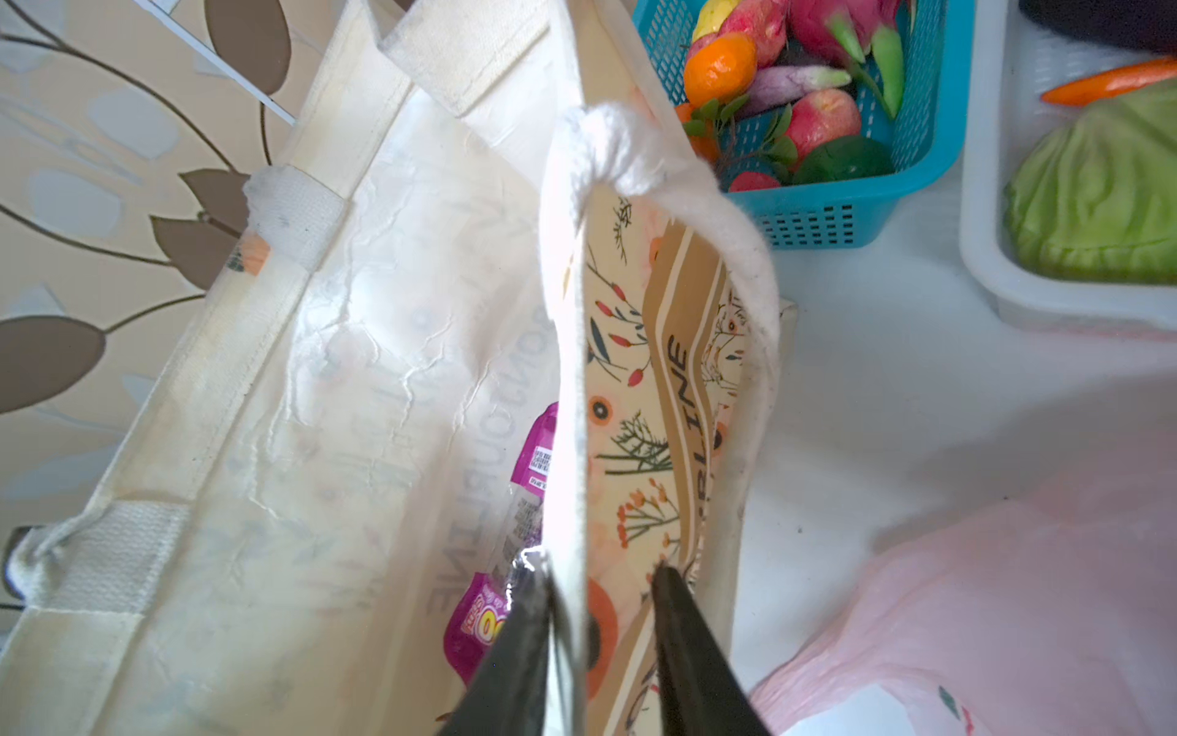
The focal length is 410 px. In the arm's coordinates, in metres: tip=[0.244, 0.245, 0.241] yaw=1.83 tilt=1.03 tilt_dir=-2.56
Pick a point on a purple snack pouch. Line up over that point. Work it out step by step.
Purple snack pouch: at (484, 606)
Where the gripper would land: (757, 589)
Offset right in the image ≈ -0.125 m
Offset up in the image ≈ -0.007 m
Image right, in the arm's axes = (cos(yaw), sin(yaw)) = (cos(1.83), sin(1.83)) = (-0.256, 0.967)
Image up, in the arm's axes = (-sin(yaw), cos(yaw)) = (-0.967, -0.256)
Move = offset right × image right + offset up × image up = -0.125 × (-0.256, 0.967) + (-0.007) × (-0.967, -0.256) = (0.039, -0.119) m
New position = tip + move = (0.244, 0.245) + (0.039, -0.119) = (0.283, 0.126) m
Length of the move = √(0.039² + (-0.119)²) = 0.125 m
Lined up to begin with (within 0.02 m)? 0.125 ≥ 0.02, so no
